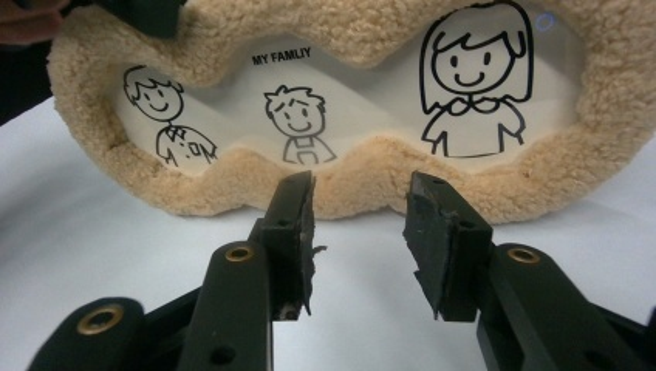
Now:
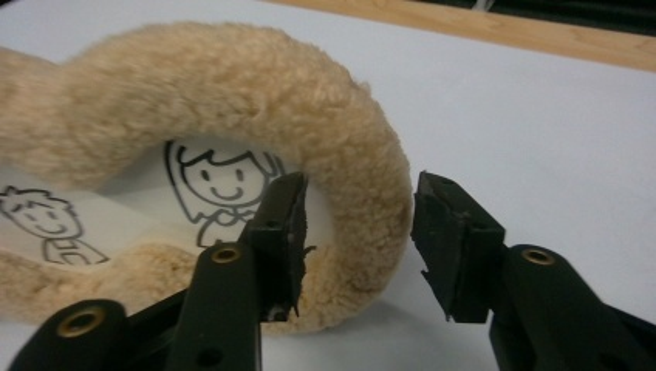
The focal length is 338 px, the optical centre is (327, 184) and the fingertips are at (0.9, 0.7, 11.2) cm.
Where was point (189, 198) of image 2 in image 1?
[431, 87]
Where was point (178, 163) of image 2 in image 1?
[433, 50]
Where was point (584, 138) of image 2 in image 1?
out of view
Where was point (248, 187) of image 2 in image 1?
[491, 70]
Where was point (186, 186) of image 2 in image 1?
[432, 74]
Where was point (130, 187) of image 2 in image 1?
[381, 79]
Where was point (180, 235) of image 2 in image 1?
[408, 128]
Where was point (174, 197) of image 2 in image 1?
[417, 86]
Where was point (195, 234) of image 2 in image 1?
[425, 126]
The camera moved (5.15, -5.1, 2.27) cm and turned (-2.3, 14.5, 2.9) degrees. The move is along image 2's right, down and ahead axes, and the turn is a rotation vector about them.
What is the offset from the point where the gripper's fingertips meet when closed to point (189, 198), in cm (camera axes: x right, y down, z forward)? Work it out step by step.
In image 1: (431, 87)
Lens distortion: small
Without the rotation = (431, 87) rotated by (2.3, -14.5, -2.9) degrees = (338, 74)
Disparity in x = 338 - 189 = 149 px
Pixels from centre = 338 - 327 = 11 px
Depth = (focal length * move right - pixels from centre * move ahead) / disparity = (338 * 5.15 - 11 * 2.27) / 149 = (1740.7 - 24.97) / 149 = 1715.73 / 149 = 11.5 cm
Right of the camera = (x - centre x) * depth / focal length = (189 - 327) * 11.5 / 338 = -4.7 cm
Down from the camera = (y - centre y) * depth / focal length = (198 - 184) * 11.5 / 338 = 0.5 cm
From the fingertips = (right, down, depth) - fingertips = (-4.7, 0.5, 11.5) - (0.9, 0.7, 11.2) = (-5.6, -0.2, 0.3) cm
Is that point where the fingertips would close? no
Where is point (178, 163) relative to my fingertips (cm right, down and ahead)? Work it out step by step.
In image 1: (433, 50)
Lens distortion: small
Without the rotation = (433, 50) rotated by (2.3, -14.5, -2.9) degrees = (338, 37)
Disparity in x = 338 - 178 = 160 px
Pixels from centre = 338 - 327 = 11 px
Depth = (focal length * move right - pixels from centre * move ahead) / disparity = (338 * 5.15 - 11 * 2.27) / 160 = (1740.7 - 24.97) / 160 = 1715.73 / 160 = 10.7 cm
Right of the camera = (x - centre x) * depth / focal length = (178 - 327) * 10.7 / 338 = -4.7 cm
Down from the camera = (y - centre y) * depth / focal length = (163 - 184) * 10.7 / 338 = -0.7 cm
From the fingertips = (right, down, depth) - fingertips = (-4.7, -0.7, 10.7) - (0.9, 0.7, 11.2) = (-5.6, -1.4, -0.5) cm
Is that point where the fingertips would close? no
